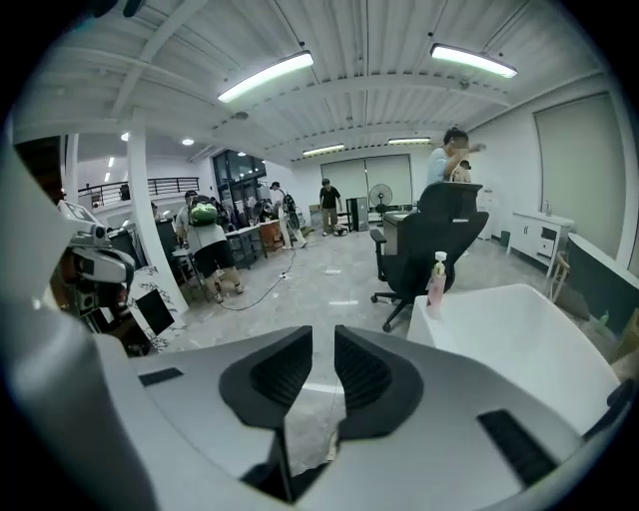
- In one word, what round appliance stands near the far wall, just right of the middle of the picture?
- Fan
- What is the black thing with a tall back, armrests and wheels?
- It is an office chair.
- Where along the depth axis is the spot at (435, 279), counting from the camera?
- About 1.4 ft.
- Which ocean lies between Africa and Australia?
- The Indian Ocean
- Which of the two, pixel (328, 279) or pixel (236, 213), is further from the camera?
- Pixel (236, 213).
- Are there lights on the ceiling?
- Yes, several long lights are on the ceiling.
